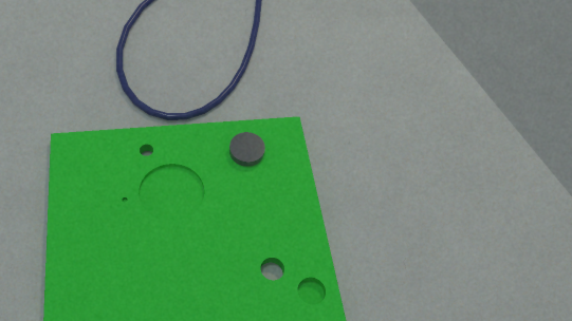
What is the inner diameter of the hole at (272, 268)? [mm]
17 mm.
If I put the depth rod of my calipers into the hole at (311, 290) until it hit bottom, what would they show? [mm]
6 mm.
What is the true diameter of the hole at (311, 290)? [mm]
20 mm.
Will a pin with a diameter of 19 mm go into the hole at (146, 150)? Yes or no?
No.
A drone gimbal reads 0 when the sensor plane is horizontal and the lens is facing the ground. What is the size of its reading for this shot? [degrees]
33°.
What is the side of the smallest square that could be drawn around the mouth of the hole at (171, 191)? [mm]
49 mm.
